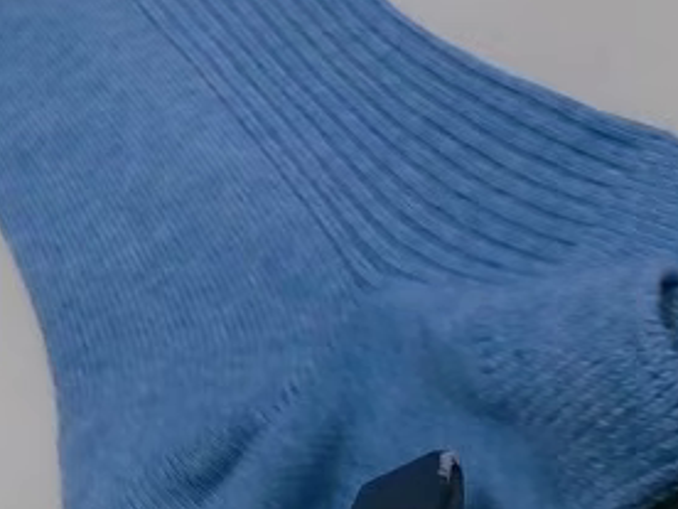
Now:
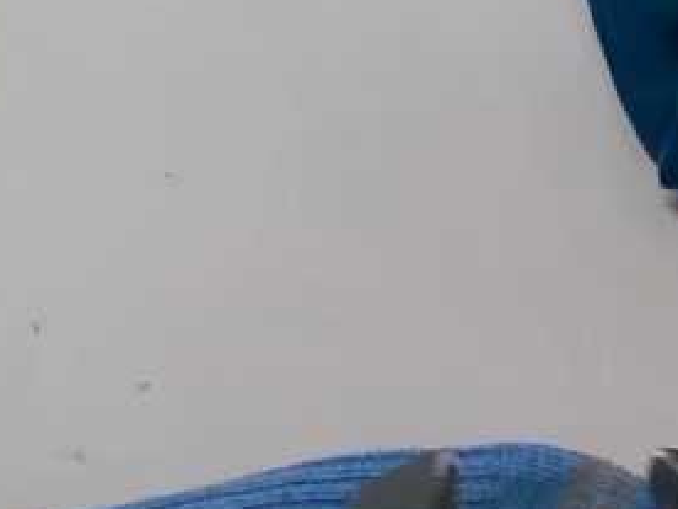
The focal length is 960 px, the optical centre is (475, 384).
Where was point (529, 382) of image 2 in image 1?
out of view
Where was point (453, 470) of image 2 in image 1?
on the gripper
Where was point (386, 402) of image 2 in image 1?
out of view
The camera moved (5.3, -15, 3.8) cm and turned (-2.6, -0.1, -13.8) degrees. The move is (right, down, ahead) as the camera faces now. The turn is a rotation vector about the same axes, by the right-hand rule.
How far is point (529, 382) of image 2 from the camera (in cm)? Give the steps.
In image 1: out of view, so can't triangulate
Estimated depth ≈ 17.4 cm
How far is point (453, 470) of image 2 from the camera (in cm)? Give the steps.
In image 1: it moves with the camera, so can't triangulate
Estimated depth ≈ 9.5 cm
